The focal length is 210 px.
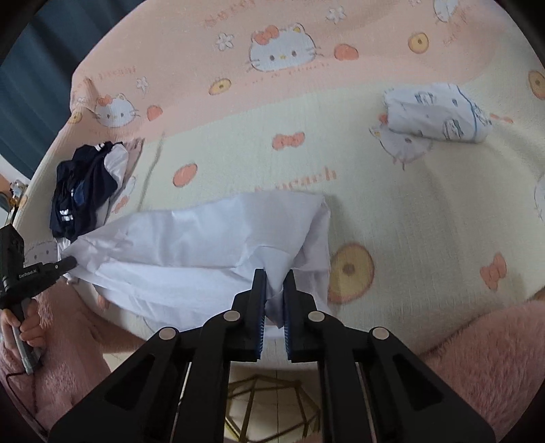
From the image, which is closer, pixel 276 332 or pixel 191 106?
pixel 276 332

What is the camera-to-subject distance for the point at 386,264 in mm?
178

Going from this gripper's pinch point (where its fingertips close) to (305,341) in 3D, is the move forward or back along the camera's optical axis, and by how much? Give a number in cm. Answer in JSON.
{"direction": "back", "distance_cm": 5.9}

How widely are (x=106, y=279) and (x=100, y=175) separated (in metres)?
0.29

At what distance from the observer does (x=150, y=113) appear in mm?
532

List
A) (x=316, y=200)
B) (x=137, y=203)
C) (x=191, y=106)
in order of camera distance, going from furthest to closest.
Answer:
(x=191, y=106) → (x=137, y=203) → (x=316, y=200)

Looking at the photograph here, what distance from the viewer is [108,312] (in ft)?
0.85

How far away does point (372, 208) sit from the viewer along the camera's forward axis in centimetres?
20.6

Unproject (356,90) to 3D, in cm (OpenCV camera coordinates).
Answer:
(15.3, -24.5, 30.0)

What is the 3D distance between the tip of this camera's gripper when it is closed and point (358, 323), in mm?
99

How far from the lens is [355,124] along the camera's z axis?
0.27m

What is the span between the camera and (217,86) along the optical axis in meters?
0.46

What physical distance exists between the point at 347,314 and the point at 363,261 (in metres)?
0.05

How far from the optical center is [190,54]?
39.5cm

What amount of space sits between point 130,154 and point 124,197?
136 mm

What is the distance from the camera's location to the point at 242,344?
0.227 feet

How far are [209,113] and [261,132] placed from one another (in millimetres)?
183

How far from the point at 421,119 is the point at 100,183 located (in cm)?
62.4

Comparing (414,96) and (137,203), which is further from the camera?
(137,203)

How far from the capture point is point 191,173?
0.33 m

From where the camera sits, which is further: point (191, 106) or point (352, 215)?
point (191, 106)

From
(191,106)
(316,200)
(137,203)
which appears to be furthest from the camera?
(191,106)

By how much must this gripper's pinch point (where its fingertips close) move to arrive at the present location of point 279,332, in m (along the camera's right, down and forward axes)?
(0.005, 0.058, 0.038)

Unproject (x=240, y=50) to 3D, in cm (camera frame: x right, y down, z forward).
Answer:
(-8.0, -44.8, 39.1)

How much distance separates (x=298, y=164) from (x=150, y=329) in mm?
300

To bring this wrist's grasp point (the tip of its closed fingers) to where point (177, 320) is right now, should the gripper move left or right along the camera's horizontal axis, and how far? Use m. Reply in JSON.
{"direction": "left", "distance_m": 0.112}

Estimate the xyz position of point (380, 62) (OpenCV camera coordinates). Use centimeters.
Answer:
(24.4, -36.7, 31.6)
